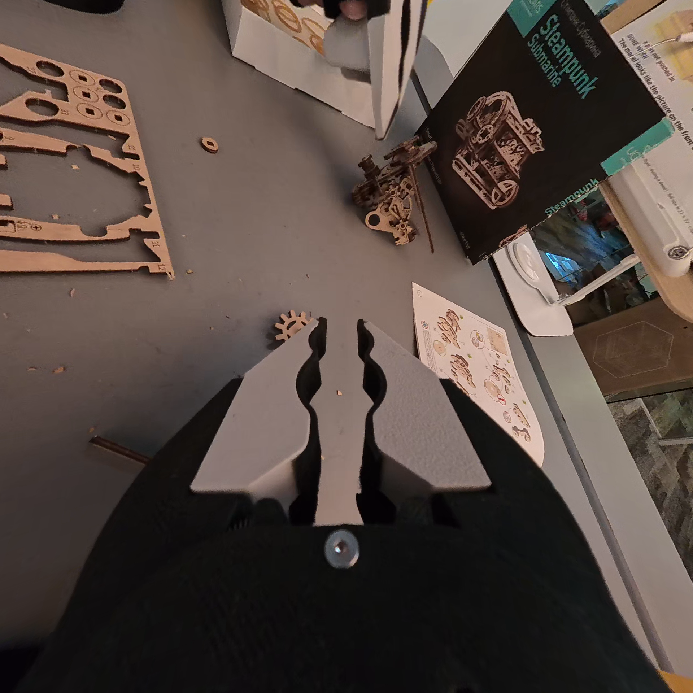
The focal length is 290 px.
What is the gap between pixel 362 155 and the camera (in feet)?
0.982

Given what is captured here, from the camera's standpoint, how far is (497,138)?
0.298m

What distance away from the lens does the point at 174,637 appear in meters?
0.041

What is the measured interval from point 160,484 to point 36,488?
7.7cm

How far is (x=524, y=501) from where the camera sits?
0.061 meters

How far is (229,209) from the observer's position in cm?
18.6

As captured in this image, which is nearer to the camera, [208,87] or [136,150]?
[136,150]

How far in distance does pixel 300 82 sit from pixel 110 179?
0.214 m

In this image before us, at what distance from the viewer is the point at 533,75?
0.880 ft

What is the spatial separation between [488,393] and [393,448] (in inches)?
8.38

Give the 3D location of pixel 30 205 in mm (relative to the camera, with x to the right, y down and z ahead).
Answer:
(-140, -62, 128)

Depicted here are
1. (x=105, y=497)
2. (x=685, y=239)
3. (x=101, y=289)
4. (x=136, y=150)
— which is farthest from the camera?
(x=685, y=239)

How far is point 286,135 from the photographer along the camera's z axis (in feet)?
0.799

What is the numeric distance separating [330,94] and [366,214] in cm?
13.4

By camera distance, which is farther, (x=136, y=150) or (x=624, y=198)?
(x=624, y=198)

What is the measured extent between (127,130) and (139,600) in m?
0.217

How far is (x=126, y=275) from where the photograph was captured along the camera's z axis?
0.457 ft

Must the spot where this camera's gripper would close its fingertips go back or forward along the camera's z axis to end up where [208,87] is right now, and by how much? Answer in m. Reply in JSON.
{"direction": "forward", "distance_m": 0.061}

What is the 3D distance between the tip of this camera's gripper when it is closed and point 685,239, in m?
0.311

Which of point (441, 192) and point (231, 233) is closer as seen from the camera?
point (231, 233)

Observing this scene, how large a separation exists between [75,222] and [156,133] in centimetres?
8.3

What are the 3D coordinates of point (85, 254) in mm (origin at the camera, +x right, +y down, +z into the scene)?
(-119, -42, 133)

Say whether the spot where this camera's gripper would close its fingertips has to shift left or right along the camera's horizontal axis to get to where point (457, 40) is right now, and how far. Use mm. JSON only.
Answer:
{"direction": "right", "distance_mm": 953}

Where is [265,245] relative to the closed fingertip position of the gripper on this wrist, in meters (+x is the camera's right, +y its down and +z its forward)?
(-0.052, -0.053, 0.038)

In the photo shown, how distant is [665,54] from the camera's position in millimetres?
268

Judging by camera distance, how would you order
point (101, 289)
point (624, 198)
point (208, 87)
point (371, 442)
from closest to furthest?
point (371, 442)
point (101, 289)
point (208, 87)
point (624, 198)

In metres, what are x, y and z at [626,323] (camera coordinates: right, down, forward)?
(1.967, -0.158, 2.040)
